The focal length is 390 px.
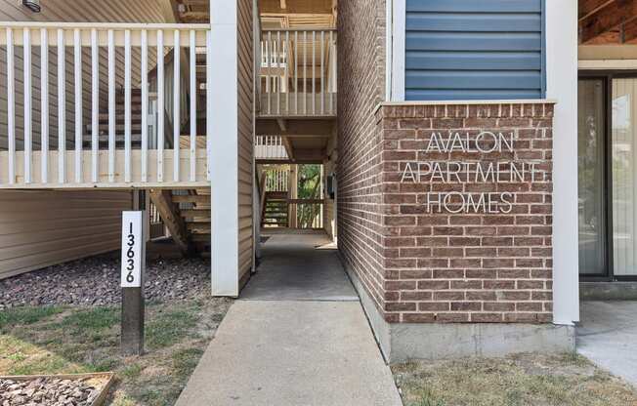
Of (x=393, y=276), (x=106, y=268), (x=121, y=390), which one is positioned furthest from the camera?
(x=106, y=268)

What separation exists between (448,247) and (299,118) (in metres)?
4.86

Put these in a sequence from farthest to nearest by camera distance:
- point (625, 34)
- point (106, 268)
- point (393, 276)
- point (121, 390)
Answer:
point (106, 268) > point (625, 34) > point (393, 276) > point (121, 390)

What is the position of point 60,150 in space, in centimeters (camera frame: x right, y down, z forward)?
(-266, -54, 405)

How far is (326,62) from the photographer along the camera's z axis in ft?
32.8

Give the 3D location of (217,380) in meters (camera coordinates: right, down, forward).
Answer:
(-0.60, 1.05, 2.32)

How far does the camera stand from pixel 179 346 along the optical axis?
278 centimetres

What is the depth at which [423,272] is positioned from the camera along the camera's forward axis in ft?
8.55

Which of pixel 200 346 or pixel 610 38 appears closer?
pixel 200 346

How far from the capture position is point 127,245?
2.63 metres

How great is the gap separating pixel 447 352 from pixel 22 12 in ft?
19.1

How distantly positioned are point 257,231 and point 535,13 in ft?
15.3

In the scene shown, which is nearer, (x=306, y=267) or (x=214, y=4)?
(x=214, y=4)

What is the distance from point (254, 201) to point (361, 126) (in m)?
2.20

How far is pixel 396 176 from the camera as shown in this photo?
261 centimetres

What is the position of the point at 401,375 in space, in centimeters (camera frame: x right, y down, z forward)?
(50, 104, 237)

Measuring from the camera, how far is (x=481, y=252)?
2615 mm

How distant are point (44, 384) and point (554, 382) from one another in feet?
9.37

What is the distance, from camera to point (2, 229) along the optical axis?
14.8 ft

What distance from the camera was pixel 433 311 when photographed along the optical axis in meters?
2.60

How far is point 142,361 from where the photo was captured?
2521mm

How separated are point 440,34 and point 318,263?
13.7 feet

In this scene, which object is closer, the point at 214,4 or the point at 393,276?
the point at 393,276
